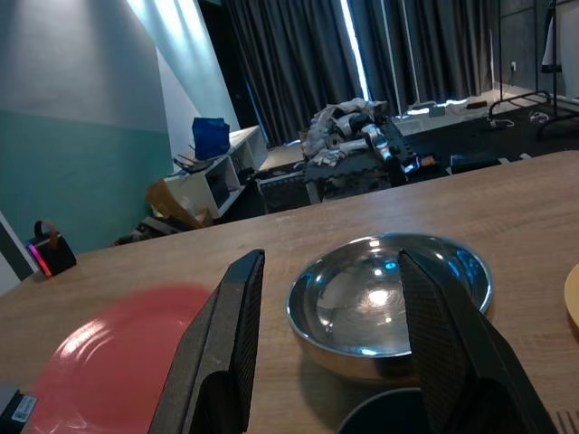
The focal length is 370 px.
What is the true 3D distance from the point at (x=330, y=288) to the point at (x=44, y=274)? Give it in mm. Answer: A string stretched from the point at (x=330, y=288) to the point at (x=44, y=274) would measure 743 millimetres.
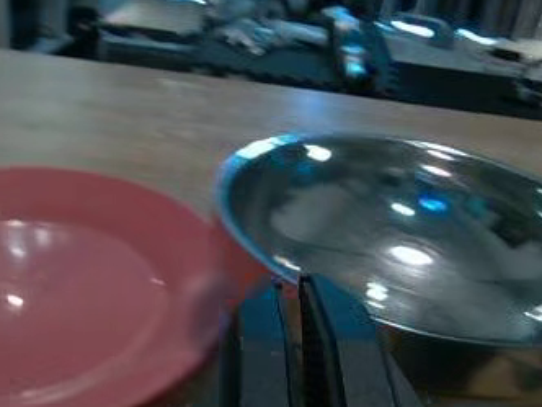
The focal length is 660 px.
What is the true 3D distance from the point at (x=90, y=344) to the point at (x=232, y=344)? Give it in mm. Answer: A string stretched from the point at (x=90, y=344) to the point at (x=232, y=344) would measure 195 millimetres.
